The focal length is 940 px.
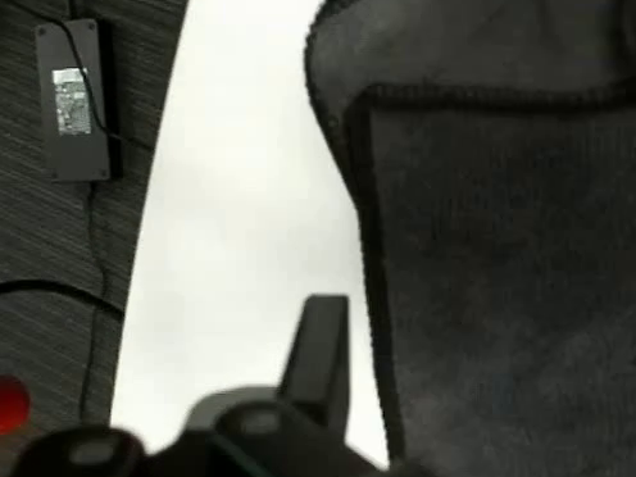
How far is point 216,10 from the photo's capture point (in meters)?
0.25

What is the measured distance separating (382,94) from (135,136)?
1066 millimetres

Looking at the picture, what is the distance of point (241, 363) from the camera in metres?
0.26

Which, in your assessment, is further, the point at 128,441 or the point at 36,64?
the point at 36,64

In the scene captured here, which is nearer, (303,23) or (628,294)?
(628,294)

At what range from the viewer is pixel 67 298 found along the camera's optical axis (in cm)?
134.9

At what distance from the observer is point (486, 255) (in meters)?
0.22

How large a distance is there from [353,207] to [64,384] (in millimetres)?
1208

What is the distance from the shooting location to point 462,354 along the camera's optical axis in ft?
0.74

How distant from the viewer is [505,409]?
0.22m

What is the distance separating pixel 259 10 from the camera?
0.24 meters

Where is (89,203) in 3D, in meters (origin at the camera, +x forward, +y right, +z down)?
(1.309, -0.305, -0.048)

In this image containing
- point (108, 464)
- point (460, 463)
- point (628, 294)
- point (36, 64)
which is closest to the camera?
point (108, 464)

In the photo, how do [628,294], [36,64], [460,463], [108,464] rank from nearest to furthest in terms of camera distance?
[108,464]
[628,294]
[460,463]
[36,64]

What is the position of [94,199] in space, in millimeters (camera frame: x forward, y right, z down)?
(1304, -297, -53)

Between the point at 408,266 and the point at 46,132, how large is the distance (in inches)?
44.17

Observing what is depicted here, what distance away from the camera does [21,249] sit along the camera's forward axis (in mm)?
1371

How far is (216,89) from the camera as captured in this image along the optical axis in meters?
0.25

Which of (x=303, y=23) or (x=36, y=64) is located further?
(x=36, y=64)

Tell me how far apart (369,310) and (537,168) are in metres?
0.06

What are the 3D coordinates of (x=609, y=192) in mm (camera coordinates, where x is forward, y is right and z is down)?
(205, 65, -10)

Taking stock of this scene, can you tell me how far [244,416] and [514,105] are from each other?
0.12m

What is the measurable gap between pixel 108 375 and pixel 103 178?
27.8 cm
